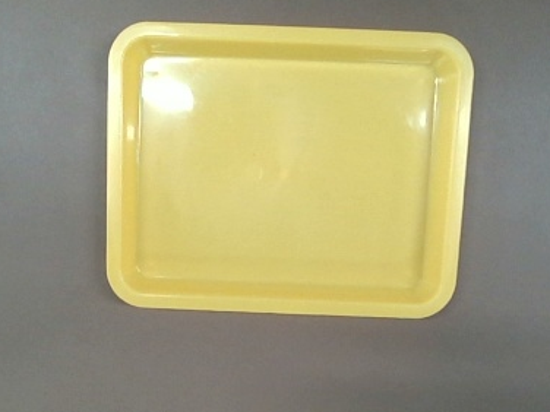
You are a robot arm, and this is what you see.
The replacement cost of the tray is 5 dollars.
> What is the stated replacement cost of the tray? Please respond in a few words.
5 dollars
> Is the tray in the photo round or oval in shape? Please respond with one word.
Rectangular
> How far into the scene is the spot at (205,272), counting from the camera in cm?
56.3 cm
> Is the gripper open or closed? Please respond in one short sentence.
The gripper is not visible in the photo, so its state cannot be determined.
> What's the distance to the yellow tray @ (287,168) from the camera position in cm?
56.2 cm
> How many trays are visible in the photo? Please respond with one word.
One
